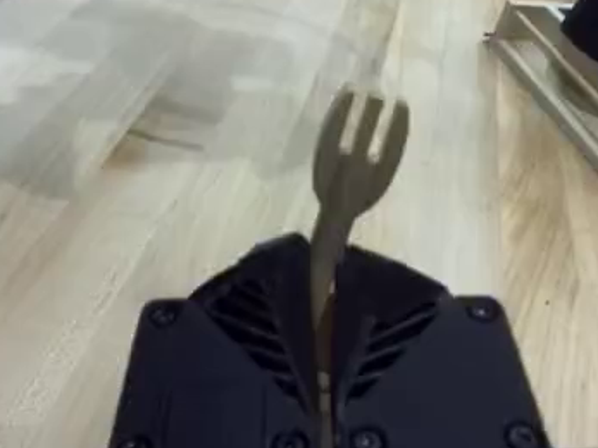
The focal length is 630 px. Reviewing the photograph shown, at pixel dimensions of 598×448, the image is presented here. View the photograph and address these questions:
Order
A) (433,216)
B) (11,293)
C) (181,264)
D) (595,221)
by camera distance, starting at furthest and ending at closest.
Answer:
(595,221)
(433,216)
(181,264)
(11,293)

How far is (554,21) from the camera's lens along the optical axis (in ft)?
1.686

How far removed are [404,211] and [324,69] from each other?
15.2 cm

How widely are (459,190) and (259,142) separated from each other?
127mm

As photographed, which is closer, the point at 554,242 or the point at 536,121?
the point at 554,242

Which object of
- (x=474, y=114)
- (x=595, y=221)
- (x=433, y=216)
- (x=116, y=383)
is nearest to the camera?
(x=116, y=383)

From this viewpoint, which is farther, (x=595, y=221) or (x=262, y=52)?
(x=262, y=52)

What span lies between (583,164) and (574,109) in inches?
2.35

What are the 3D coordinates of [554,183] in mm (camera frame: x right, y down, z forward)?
(169, -27, 413)

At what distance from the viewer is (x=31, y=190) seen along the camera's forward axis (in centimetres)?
32.3

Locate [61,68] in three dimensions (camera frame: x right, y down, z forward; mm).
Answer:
(-151, -99, 404)

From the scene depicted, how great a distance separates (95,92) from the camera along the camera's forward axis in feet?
1.289

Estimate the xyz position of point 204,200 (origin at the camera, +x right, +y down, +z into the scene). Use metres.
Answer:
(-0.051, -0.013, 0.341)

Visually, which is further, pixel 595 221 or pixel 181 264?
pixel 595 221

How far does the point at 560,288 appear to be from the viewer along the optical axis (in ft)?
1.118

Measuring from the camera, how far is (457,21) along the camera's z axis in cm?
57.1

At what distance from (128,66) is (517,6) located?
0.321m

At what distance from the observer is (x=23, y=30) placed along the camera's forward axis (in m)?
0.427

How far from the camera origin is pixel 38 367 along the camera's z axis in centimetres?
25.3

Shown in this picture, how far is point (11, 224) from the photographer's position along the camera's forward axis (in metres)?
0.304

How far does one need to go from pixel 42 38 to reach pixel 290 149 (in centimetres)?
18.6

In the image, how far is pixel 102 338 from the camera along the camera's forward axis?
0.268 meters

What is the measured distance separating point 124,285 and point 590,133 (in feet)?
1.137
